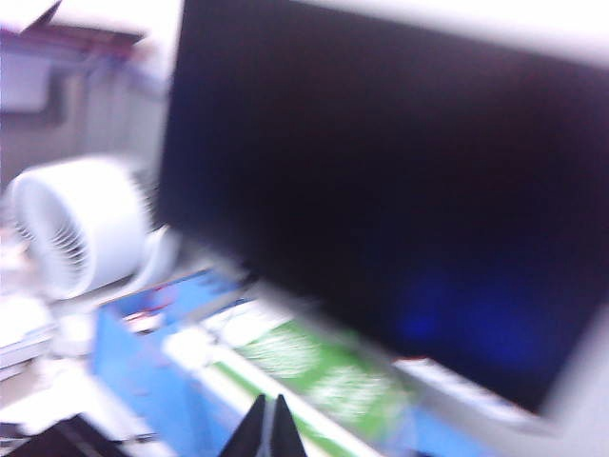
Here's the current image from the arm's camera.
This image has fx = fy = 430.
**Relative to the camera, is the spot at <39, 184> nearer than the spot at <595, 177>? (Y/N)**
N

**For this image, determine the depth of the spot at <336, 383>. Use centimetres.**
Approximately 51.7cm

**Estimate depth: the spot at <416, 98>. Use centimetres.**
Approximately 40.4cm

**How far from the camera would you say the spot at <236, 177> is? Use centimetres.**
Approximately 54.0cm

